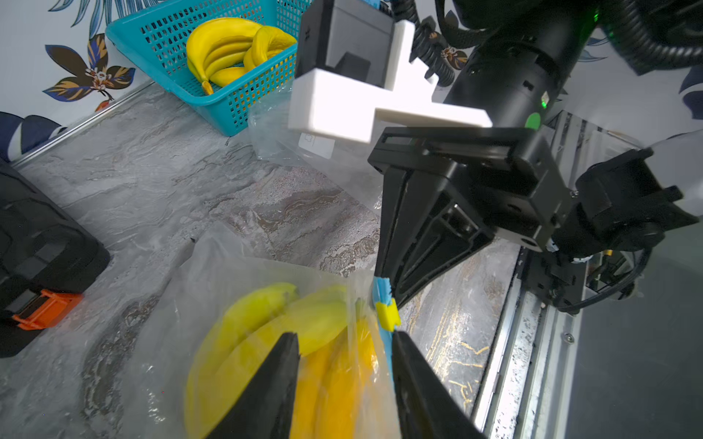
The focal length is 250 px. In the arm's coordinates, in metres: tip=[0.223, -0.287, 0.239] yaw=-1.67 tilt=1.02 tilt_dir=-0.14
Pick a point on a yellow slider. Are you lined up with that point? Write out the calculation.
Yellow slider: pixel (387, 314)
Where the gripper would land, going straight down: (333, 360)
Error right in the image: about 0.022 m
Error up in the image: about 0.016 m
Image right, in the arm's axes = (cos(yaw), sin(yaw)) = (cos(-1.67), sin(-1.67)) = (-0.099, -0.995)
Image up, in the arm's axes = (-sin(yaw), cos(yaw)) = (0.995, -0.099)
Move = error right * image right + error up * image up = 0.022 * (-0.099, -0.995) + 0.016 * (0.995, -0.099) = (0.014, -0.023) m
Goal = tip + move = (0.223, -0.287) + (0.014, -0.023) = (0.237, -0.310) m
Distance to move = sqrt(0.014^2 + (-0.023)^2) = 0.027 m
Lined up (within 0.02 m)? 0.027 >= 0.02, so no
